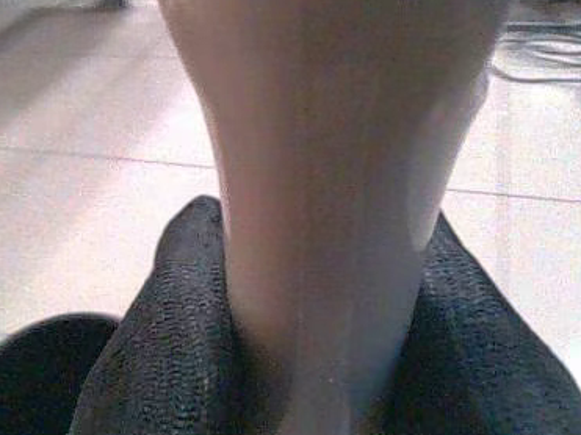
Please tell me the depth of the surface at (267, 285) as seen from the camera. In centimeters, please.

6.1

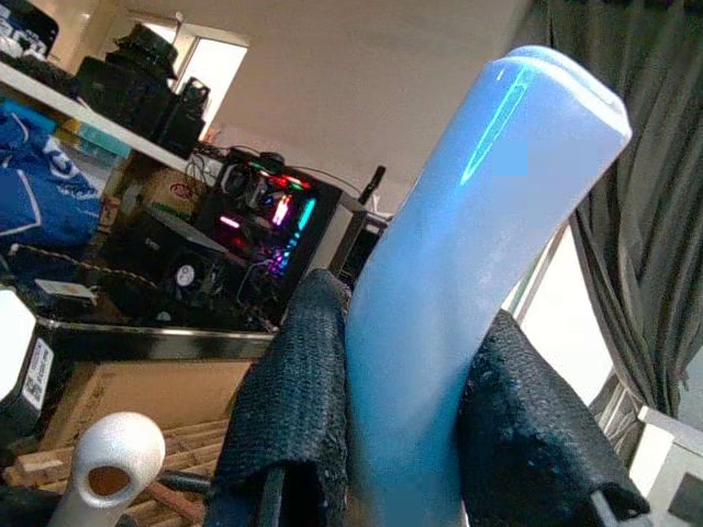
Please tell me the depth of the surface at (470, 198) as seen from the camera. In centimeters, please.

6.6

